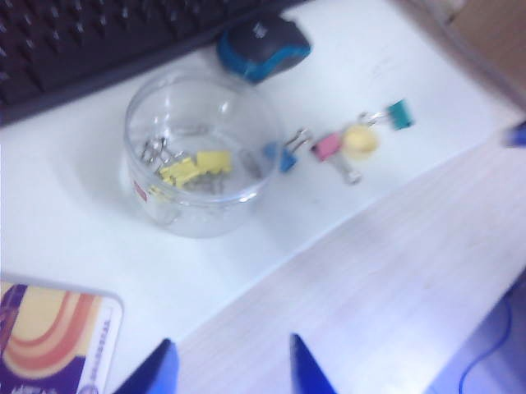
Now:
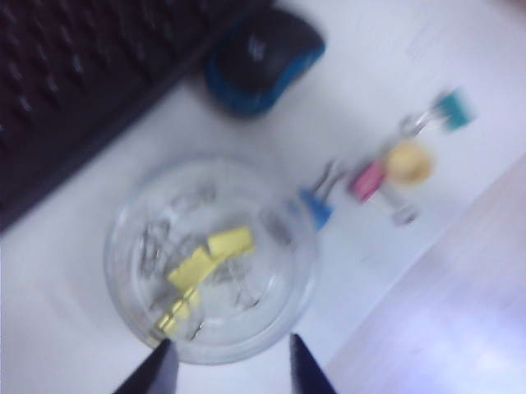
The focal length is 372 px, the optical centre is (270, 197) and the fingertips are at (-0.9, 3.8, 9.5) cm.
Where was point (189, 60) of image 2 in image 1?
[208, 33]
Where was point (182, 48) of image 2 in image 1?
[204, 25]
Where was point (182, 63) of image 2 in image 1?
[202, 33]
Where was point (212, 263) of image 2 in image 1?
[197, 170]
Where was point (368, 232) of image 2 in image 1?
[322, 183]
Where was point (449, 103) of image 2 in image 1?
[396, 110]
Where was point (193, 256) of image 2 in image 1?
[183, 162]
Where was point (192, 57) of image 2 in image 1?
[210, 31]
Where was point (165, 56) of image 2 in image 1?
[191, 26]
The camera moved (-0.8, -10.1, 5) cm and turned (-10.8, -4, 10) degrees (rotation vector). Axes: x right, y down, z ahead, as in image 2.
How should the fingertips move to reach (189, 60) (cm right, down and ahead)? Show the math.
In image 1: (208, 33)
Lens distortion: small
Without the rotation = (208, 33) rotated by (10.8, 4, -10) degrees = (193, -43)
Disparity in y = -43 - 60 = -103 px
Pixels from centre = -43 - 197 = -240 px
Depth = (focal length * move down - pixels from centre * move ahead) / disparity = (372 * (-10.1) - (-240) * 5) / (-103) = (-3757.2 - (-1200)) / (-103) = -2557.2 / (-103) = 24.8 cm
Right of the camera = (x - centre x) * depth / focal length = (189 - 270) * 24.8 / 372 = -5.4 cm
Down from the camera = (y - centre y) * depth / focal length = (60 - 197) * 24.8 / 372 = -9.1 cm
From the fingertips = (right, down, depth) - fingertips = (-5.4, -9.1, 24.8) - (-0.9, 3.8, 9.5) = (-4.5, -12.9, 15.3) cm
Between the fingers? no
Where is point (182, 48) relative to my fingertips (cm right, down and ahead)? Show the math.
In image 1: (204, 25)
Lens distortion: small
Without the rotation = (204, 25) rotated by (10.8, 4, -10) degrees = (187, -52)
Disparity in y = -52 - 48 = -100 px
Pixels from centre = -52 - 197 = -249 px
Depth = (focal length * move down - pixels from centre * move ahead) / disparity = (372 * (-10.1) - (-249) * 5) / (-100) = (-3757.2 - (-1245)) / (-100) = -2512.2 / (-100) = 25.1 cm
Right of the camera = (x - centre x) * depth / focal length = (182 - 270) * 25.1 / 372 = -5.9 cm
Down from the camera = (y - centre y) * depth / focal length = (48 - 197) * 25.1 / 372 = -10.1 cm
From the fingertips = (right, down, depth) - fingertips = (-5.9, -10.1, 25.1) - (-0.9, 3.8, 9.5) = (-5.0, -13.9, 15.6) cm
Between the fingers? no
